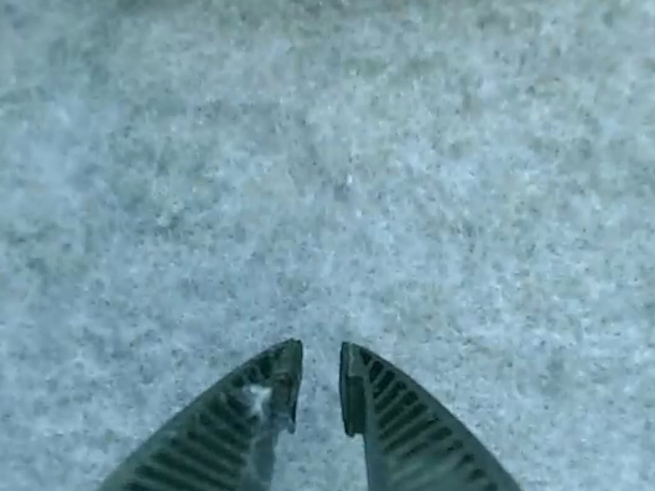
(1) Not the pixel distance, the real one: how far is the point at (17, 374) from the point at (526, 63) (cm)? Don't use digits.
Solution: fifteen centimetres
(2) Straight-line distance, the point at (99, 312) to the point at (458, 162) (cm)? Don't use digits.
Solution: ten centimetres
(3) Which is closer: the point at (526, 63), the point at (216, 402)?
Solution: the point at (216, 402)
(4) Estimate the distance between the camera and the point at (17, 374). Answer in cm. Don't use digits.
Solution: fourteen centimetres
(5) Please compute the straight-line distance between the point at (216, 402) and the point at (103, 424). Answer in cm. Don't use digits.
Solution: five centimetres
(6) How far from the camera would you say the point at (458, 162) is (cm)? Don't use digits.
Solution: fifteen centimetres
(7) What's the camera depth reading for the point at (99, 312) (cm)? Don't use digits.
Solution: fourteen centimetres
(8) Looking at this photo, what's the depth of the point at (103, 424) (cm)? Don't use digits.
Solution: fourteen centimetres
